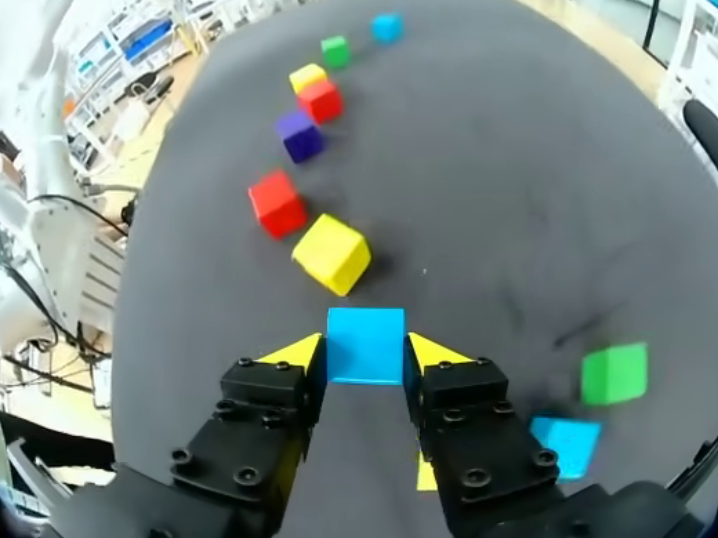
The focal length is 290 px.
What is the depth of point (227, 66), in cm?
40.6
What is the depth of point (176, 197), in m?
0.25
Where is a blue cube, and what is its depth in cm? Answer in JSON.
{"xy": [365, 341], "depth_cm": 10.4}
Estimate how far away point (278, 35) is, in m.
0.44
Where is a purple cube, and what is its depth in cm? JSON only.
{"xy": [300, 135], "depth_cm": 22.0}
